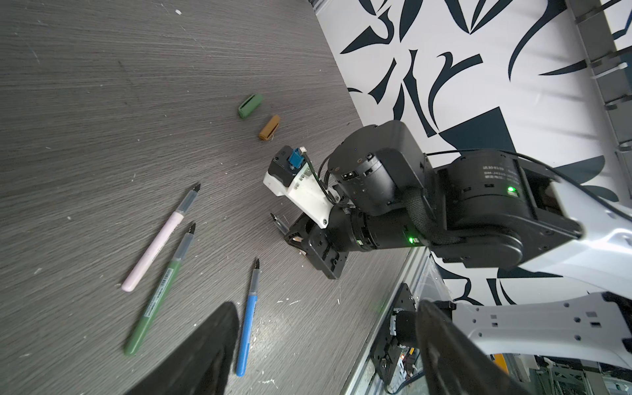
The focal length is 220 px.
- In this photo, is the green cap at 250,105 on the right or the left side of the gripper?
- left
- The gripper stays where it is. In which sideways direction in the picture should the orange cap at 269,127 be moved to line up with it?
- right
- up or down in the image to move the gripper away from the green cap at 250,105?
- down
